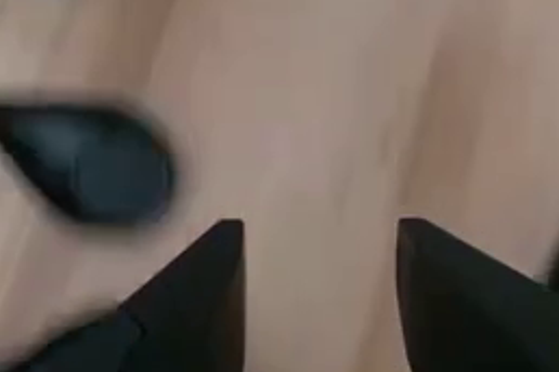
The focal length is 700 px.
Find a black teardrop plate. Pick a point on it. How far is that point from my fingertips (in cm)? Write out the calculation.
Where the fingertips would meet: at (326, 257), depth ≈ 11.0 cm
Black teardrop plate: at (79, 156), depth ≈ 26.4 cm
Ahead = object depth - fingertip depth = 26.4 - 11.0 = 15.4 cm
Right of the fingertips ≈ -7.9 cm
Down from the fingertips ≈ -1.1 cm
Total distance = √(ahead² + right² + down²) = √(15.4² + (-7.9)² + (-1.1)²) = 17.3 cm
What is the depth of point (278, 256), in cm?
25.0
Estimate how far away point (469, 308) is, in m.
0.077
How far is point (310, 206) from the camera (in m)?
0.252
